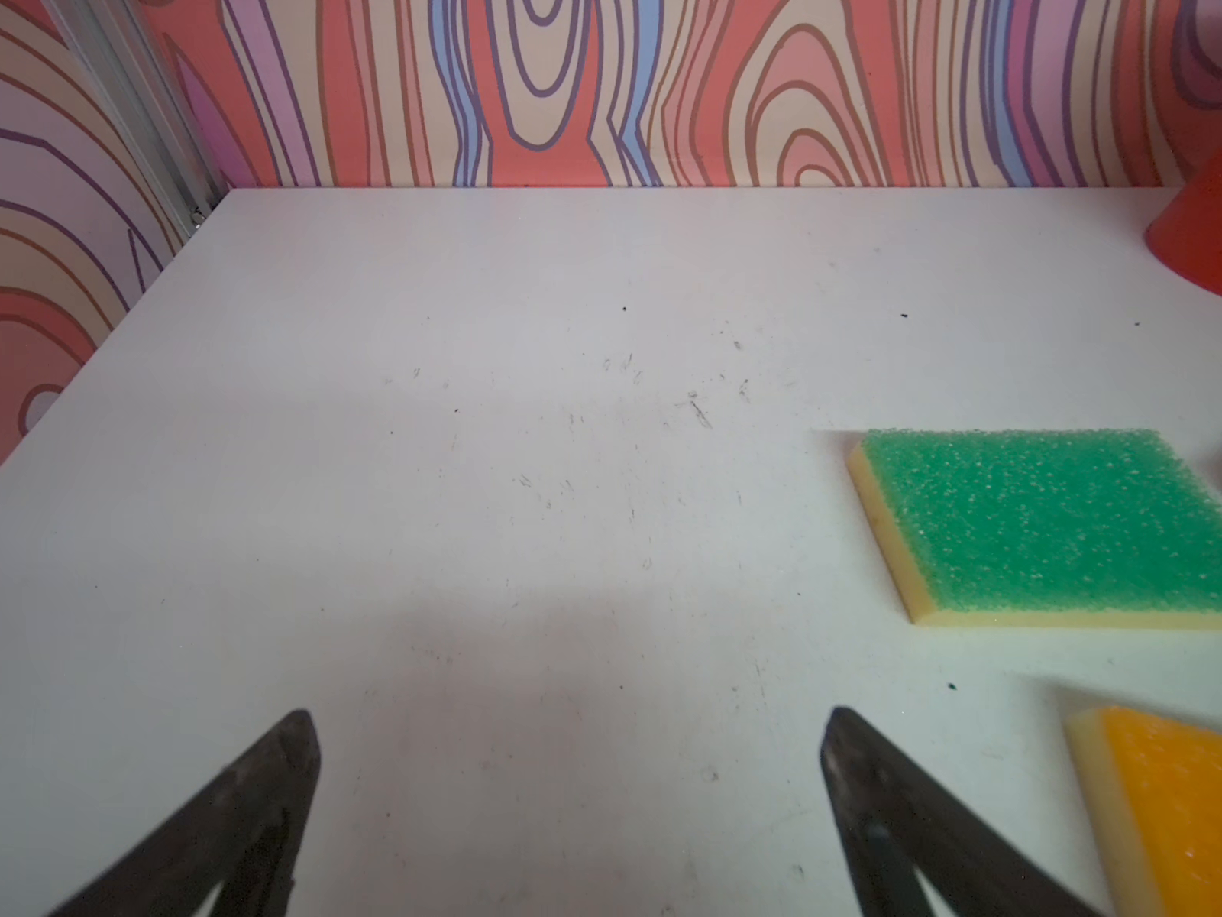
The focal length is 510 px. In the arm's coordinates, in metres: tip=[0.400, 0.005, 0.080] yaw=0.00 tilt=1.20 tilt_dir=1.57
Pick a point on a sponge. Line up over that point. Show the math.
Sponge: pixel (1029, 526)
Spot straight below the gripper: (562, 818)
Gap right in the image ~ 0.162 m
Gap up in the image ~ 0.074 m
Image right, in the arm's axes = (cos(yaw), sin(yaw)) = (cos(0.00), sin(0.00)) = (1.000, 0.000)
Image up, in the arm's axes = (-sin(yaw), cos(yaw)) = (0.000, 1.000)
Move = gap right * image right + gap up * image up = 0.162 * (1.000, 0.000) + 0.074 * (0.000, 1.000) = (0.162, 0.074) m
Target = tip + move = (0.400, 0.005) + (0.162, 0.074) = (0.562, 0.079) m
Distance to move = sqrt(0.162**2 + 0.074**2) = 0.178 m
Lined up already (within 0.02 m)? 0.178 >= 0.02, so no
